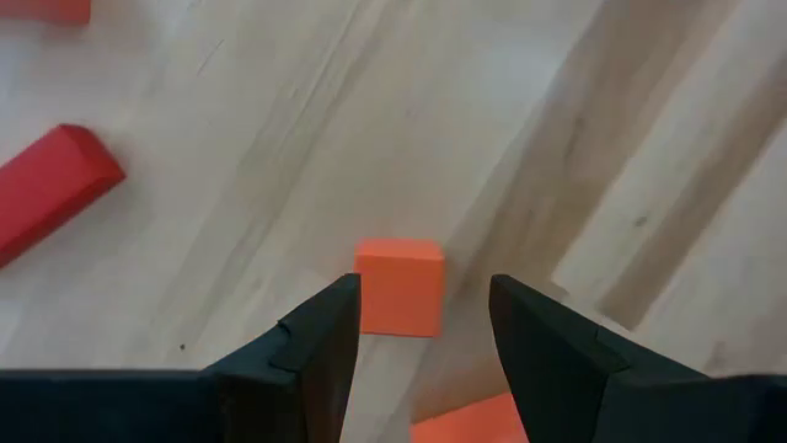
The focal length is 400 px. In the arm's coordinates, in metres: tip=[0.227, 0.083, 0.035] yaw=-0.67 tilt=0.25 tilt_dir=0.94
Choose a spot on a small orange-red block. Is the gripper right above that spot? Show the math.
Small orange-red block: pixel (400, 287)
Where the gripper would land: (428, 277)
Error right in the image ≈ -0.010 m
Error up in the image ≈ -0.002 m
Image right, in the arm's axes = (cos(yaw), sin(yaw)) = (cos(-0.67), sin(-0.67)) = (0.784, -0.621)
Image up, in the arm's axes = (-sin(yaw), cos(yaw)) = (0.621, 0.784)
Move = error right × image right + error up × image up = -0.010 × (0.784, -0.621) + (-0.002) × (0.621, 0.784) = (-0.009, 0.005) m
New position = tip + move = (0.227, 0.083) + (-0.009, 0.005) = (0.218, 0.088) m
Distance to move = √((-0.009)² + 0.005²) = 0.010 m
Lined up (within 0.02 m)? 0.010 < 0.02, so yes
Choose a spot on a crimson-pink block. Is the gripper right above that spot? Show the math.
Crimson-pink block: pixel (49, 185)
Where the gripper would land: (428, 277)
Error right in the image ≈ -0.137 m
Error up in the image ≈ 0.031 m
Image right, in the arm's axes = (cos(yaw), sin(yaw)) = (cos(-0.67), sin(-0.67)) = (0.784, -0.621)
Image up, in the arm's axes = (-sin(yaw), cos(yaw)) = (0.621, 0.784)
Move = error right × image right + error up × image up = -0.137 × (0.784, -0.621) + 0.031 × (0.621, 0.784) = (-0.088, 0.109) m
New position = tip + move = (0.227, 0.083) + (-0.088, 0.109) = (0.139, 0.192) m
Distance to move = √((-0.088)² + 0.109²) = 0.140 m
Lined up (within 0.02 m)? 0.140 ≥ 0.02, so no
